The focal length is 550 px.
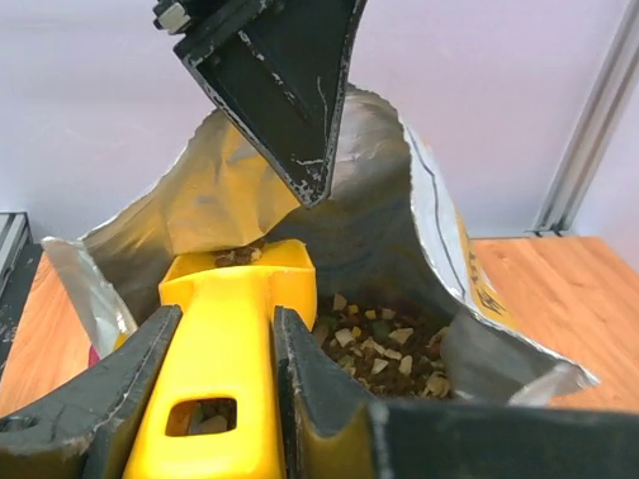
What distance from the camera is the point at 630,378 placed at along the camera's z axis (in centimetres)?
55.7

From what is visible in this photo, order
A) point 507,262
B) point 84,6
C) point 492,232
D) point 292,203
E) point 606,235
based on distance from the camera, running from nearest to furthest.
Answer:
point 292,203
point 84,6
point 507,262
point 606,235
point 492,232

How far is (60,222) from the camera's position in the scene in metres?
0.673

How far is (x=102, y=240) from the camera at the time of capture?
19.5 centimetres

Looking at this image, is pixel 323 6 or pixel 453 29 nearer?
pixel 323 6

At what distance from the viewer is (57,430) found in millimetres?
65

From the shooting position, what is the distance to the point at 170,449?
71 millimetres

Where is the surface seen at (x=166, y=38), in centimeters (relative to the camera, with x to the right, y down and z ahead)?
(-16.5, -21.7, 57.5)

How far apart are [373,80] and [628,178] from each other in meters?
0.338

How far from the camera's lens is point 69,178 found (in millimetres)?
641

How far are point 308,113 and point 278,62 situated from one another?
23mm

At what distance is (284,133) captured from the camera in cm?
21.9

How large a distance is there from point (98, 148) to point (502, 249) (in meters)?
0.517

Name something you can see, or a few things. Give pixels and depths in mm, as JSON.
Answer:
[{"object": "yellow scoop", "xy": [218, 398], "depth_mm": 85}, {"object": "pet food", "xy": [382, 341], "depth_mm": 360}]

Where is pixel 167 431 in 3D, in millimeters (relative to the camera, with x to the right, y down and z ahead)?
(-23, 29, 78)

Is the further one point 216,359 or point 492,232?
point 492,232

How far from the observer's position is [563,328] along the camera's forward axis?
60.6cm

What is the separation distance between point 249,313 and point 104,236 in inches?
3.85
